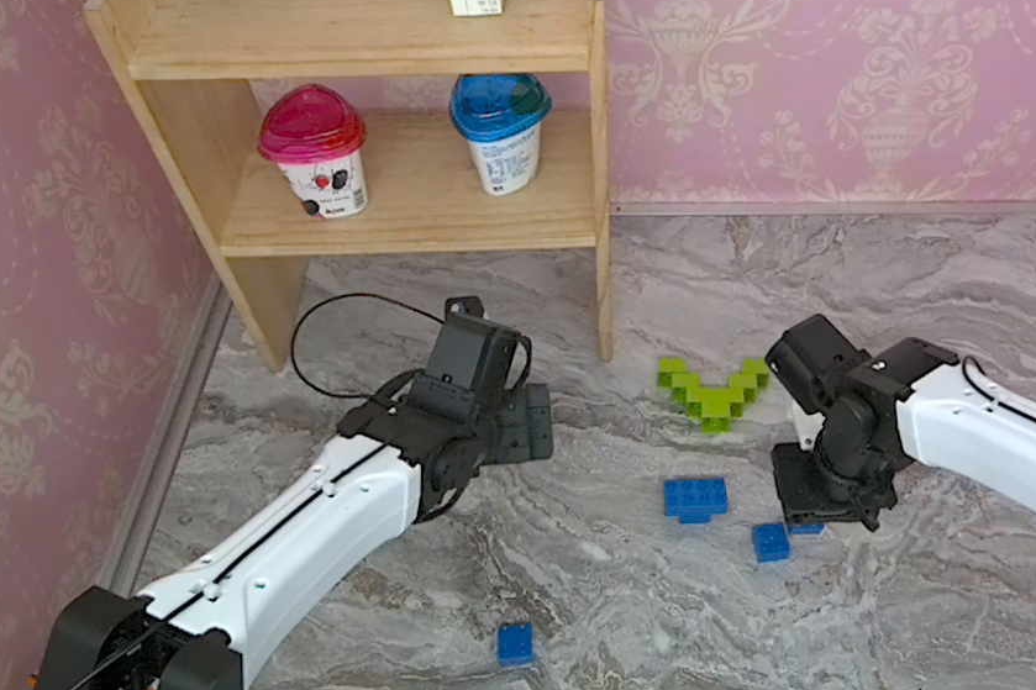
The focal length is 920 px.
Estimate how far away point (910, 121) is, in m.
1.149
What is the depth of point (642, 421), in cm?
102.7
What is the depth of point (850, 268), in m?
1.171
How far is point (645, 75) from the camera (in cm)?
109.5
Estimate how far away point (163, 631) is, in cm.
44.9
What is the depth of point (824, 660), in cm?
86.0
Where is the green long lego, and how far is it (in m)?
(719, 409), 1.001 m
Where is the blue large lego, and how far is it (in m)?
(687, 500), 0.928 m
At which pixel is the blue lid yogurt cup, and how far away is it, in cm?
(501, 116), 87.1 cm
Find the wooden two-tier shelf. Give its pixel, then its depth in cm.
(183, 61), 73.9 cm
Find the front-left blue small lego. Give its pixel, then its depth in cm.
(515, 643), 85.3 cm
